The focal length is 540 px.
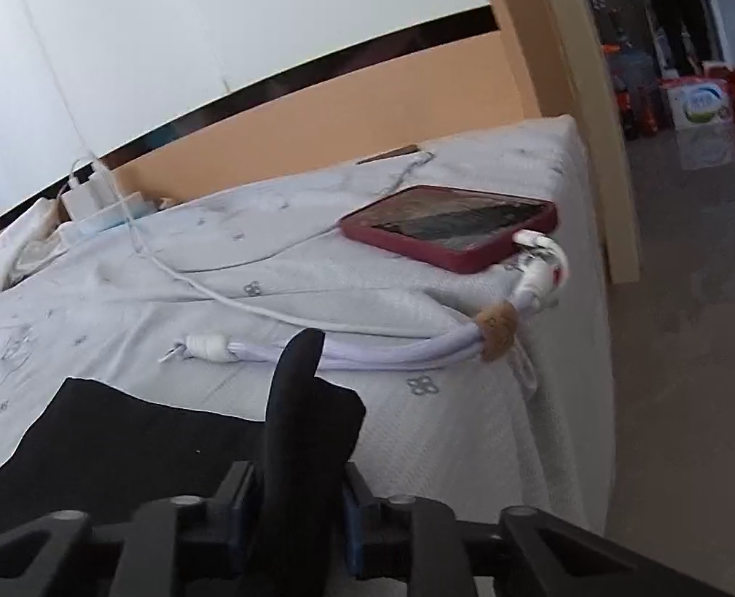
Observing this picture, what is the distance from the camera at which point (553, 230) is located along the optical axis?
1.006 feet

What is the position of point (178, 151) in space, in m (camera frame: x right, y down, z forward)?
(-0.298, -0.241, 0.818)

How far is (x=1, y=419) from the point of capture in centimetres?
30.2

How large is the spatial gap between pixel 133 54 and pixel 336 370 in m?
0.778

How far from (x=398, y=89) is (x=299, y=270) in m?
0.392

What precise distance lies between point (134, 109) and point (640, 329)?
1061mm

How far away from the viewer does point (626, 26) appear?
100.73 inches

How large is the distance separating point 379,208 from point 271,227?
15.4 centimetres

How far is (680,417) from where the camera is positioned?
0.793 metres

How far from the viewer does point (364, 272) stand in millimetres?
309

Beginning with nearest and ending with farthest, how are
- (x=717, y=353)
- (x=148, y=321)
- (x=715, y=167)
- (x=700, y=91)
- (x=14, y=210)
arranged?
(x=148, y=321), (x=717, y=353), (x=14, y=210), (x=715, y=167), (x=700, y=91)

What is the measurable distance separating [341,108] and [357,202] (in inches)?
10.25

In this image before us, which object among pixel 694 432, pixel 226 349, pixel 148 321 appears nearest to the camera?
pixel 226 349

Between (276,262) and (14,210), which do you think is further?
(14,210)

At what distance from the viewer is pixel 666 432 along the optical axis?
0.775 meters

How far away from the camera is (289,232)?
0.468 meters

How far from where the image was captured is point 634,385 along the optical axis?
90.3 cm

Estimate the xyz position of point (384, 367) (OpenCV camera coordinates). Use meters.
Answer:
(0.007, 0.027, 0.216)

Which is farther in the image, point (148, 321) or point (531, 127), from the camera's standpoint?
point (531, 127)

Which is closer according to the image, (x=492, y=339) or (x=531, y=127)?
(x=492, y=339)

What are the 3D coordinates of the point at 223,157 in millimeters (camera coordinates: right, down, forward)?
(-215, -219, 790)

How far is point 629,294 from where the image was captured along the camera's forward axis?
1.177 meters

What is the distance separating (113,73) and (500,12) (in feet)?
2.084
